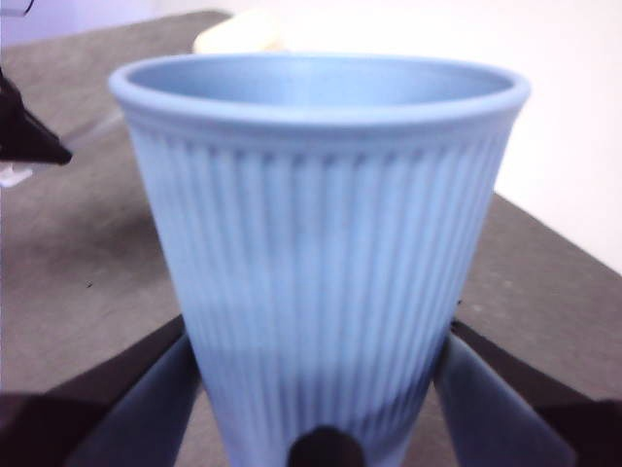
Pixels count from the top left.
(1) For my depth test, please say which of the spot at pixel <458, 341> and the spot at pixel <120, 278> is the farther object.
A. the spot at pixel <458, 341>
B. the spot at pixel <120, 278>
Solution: B
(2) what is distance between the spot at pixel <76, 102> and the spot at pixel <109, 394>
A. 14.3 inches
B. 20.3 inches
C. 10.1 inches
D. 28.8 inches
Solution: D
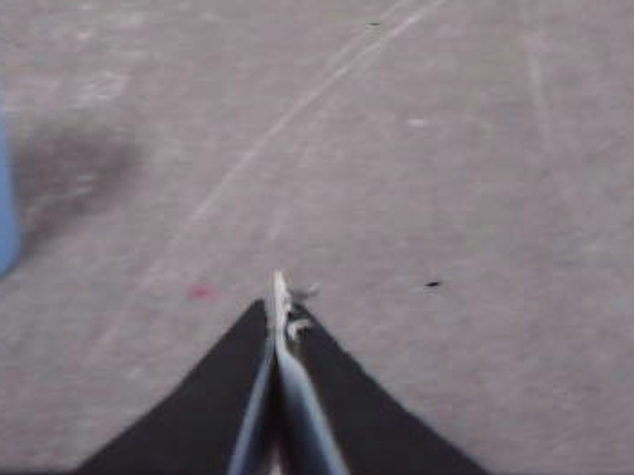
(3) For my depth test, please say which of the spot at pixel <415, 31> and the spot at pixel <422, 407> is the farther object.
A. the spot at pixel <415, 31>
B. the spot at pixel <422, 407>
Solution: A
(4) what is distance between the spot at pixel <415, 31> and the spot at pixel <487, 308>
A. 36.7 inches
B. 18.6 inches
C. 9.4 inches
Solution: C
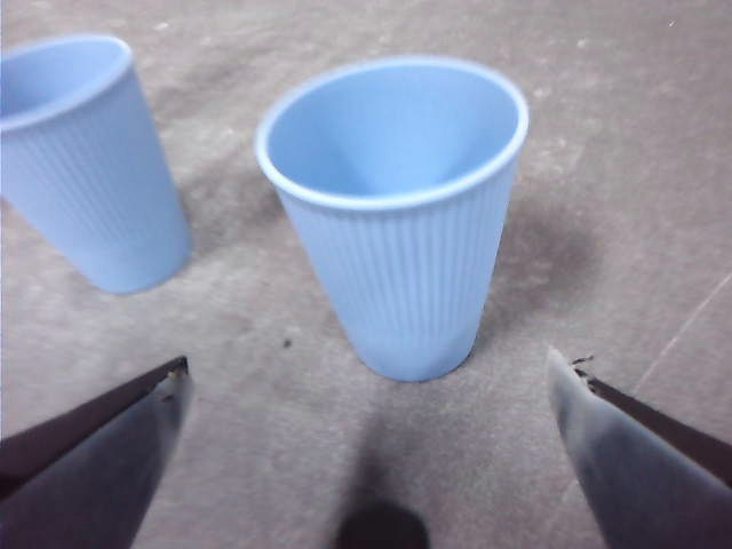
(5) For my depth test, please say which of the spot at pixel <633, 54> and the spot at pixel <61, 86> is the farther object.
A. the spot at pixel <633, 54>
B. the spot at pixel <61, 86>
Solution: A
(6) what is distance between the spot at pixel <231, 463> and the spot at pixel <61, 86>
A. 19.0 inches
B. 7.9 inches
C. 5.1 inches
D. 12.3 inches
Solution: B
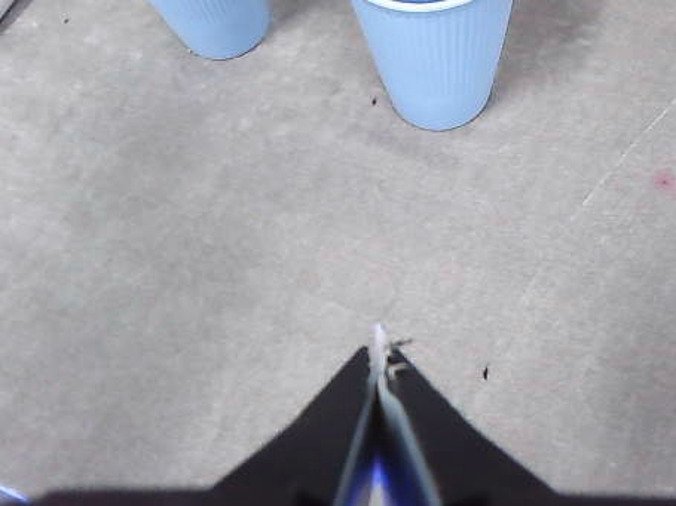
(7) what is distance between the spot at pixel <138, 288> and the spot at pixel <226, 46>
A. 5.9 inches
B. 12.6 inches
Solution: A
